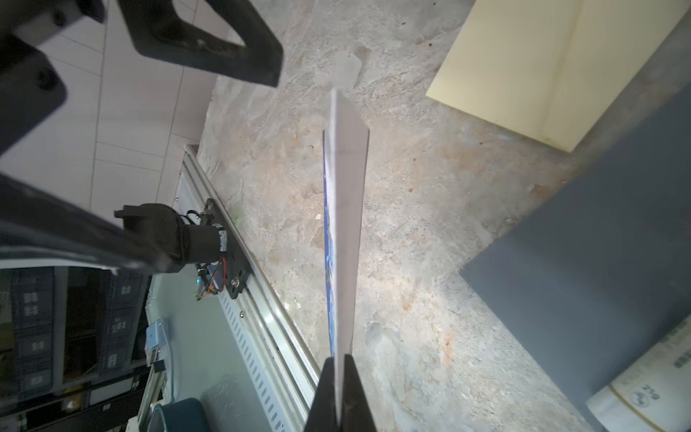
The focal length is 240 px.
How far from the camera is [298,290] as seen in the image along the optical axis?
31.5 cm

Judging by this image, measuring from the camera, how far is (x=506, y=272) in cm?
16.6

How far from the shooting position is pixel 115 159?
1.783ft

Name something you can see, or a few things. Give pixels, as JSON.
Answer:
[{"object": "letter", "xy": [346, 224]}]

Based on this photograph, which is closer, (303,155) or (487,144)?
(487,144)

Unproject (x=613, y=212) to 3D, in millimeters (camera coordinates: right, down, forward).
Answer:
(155, -11, 134)

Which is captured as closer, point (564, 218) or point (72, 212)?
point (72, 212)

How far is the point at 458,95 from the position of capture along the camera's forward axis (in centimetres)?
18.9

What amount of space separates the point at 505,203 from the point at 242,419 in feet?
1.485

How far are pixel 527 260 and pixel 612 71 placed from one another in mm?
108

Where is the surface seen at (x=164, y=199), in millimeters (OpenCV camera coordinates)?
(-452, -83, 651)

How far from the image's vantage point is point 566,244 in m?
0.146

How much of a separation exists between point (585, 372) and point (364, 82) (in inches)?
10.78

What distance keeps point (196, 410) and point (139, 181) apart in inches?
19.87

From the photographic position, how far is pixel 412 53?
0.219 m

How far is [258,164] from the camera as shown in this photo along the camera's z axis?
38.8 centimetres

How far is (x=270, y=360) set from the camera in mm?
344

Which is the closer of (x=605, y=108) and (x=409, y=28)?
(x=605, y=108)
